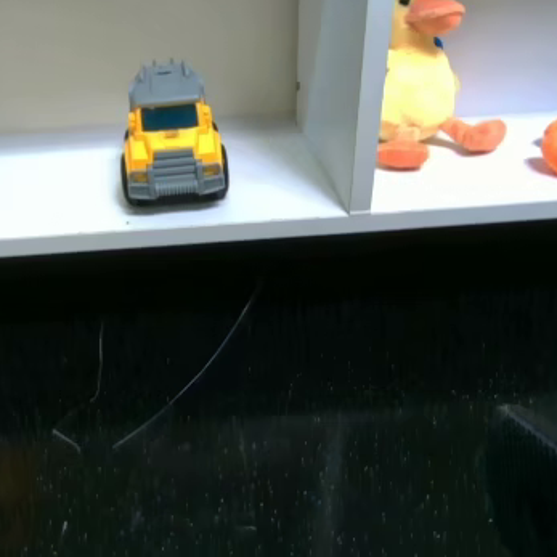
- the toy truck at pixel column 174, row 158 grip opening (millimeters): 55
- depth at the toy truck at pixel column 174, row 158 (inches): 11.8
